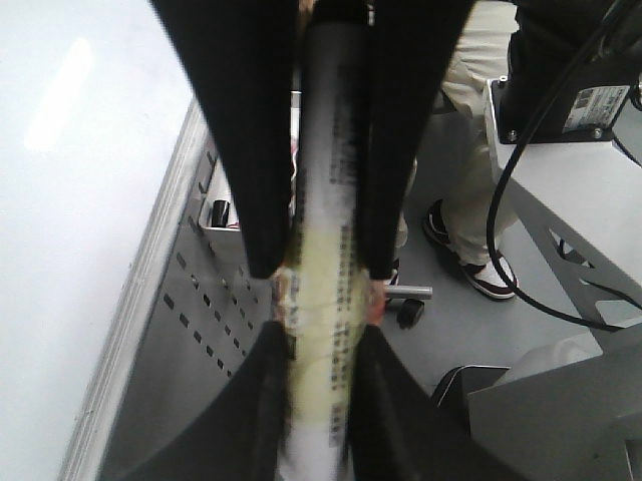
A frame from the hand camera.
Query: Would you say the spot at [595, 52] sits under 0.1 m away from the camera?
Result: No.
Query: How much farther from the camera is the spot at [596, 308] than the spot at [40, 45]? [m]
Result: 0.243
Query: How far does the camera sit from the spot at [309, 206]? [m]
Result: 0.092
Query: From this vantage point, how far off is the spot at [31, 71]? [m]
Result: 0.261
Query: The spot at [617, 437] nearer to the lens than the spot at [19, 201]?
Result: No.
